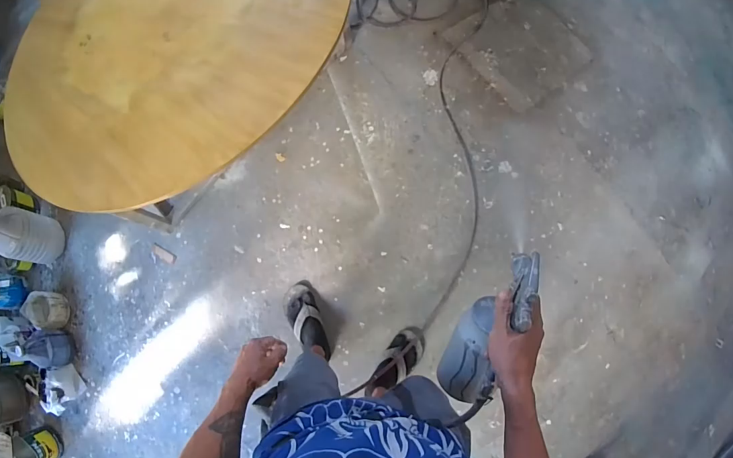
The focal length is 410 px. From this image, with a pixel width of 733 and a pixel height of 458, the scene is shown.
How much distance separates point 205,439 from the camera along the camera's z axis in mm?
398

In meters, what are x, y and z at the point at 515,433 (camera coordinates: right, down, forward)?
(0.169, 0.232, 0.403)

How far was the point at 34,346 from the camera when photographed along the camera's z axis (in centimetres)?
110.0

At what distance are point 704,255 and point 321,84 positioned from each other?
1.649 meters

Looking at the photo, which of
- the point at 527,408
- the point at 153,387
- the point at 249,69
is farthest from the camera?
the point at 153,387

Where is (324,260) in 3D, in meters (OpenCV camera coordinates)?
(-0.134, 0.102, 1.324)

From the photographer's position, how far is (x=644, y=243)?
1257mm

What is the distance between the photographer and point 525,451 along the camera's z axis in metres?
0.390

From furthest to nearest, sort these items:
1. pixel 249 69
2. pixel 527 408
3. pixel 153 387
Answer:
pixel 153 387, pixel 249 69, pixel 527 408

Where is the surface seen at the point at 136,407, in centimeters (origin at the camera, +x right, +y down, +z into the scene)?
(-85.2, 66.9, 125.3)

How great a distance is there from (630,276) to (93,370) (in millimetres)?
2032

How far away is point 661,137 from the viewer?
1.311m

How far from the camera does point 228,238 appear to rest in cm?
136.0

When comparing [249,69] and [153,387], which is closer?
[249,69]

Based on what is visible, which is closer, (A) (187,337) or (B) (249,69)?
(B) (249,69)

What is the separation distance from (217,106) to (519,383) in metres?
0.783

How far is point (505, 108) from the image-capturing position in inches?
54.64

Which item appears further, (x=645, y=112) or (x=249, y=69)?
(x=645, y=112)

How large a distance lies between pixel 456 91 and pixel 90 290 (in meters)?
1.588

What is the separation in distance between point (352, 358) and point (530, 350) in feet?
2.975

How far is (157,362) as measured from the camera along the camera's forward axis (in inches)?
51.15

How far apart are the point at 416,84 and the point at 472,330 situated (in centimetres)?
107.7

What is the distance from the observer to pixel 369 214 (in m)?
1.337
